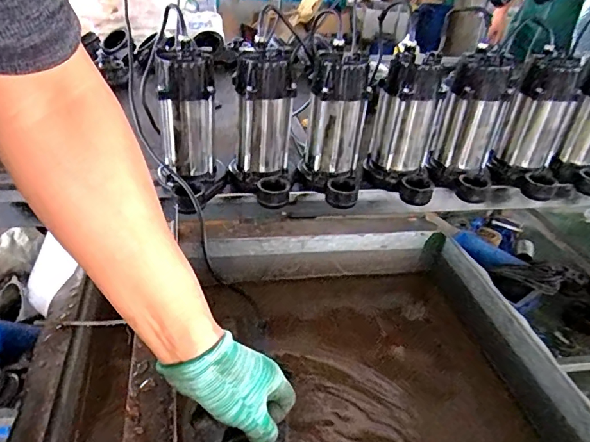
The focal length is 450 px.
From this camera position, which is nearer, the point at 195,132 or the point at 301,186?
the point at 195,132

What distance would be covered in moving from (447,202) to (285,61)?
0.407 meters

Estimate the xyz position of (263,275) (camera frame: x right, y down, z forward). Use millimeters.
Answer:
(-51, 88, 736)

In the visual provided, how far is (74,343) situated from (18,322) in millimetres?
1009

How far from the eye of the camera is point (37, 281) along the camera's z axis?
135.3cm

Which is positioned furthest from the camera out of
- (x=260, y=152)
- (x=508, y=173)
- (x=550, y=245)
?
(x=550, y=245)

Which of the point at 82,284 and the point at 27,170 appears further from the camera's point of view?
the point at 82,284

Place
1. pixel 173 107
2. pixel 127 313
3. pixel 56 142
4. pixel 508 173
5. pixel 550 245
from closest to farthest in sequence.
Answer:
pixel 56 142
pixel 127 313
pixel 173 107
pixel 508 173
pixel 550 245

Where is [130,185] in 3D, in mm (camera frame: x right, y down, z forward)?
(-136, -29, 369)

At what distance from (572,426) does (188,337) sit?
0.442 meters

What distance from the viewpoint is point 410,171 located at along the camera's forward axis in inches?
33.18

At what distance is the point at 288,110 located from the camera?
758 millimetres

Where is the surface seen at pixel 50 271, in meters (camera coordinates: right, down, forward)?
(-0.757, 0.158, 1.377)

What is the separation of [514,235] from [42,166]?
2.130 m

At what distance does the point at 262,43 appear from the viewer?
2.399 ft

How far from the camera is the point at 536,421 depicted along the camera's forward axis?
56.8 centimetres

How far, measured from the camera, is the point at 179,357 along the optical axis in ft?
1.266

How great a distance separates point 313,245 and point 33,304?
1028mm

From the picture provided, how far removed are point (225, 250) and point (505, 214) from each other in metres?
1.775

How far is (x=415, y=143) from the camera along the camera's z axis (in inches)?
32.45

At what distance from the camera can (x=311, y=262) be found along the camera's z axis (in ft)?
2.441

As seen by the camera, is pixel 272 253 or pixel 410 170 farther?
pixel 410 170

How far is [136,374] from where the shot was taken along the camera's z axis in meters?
0.467
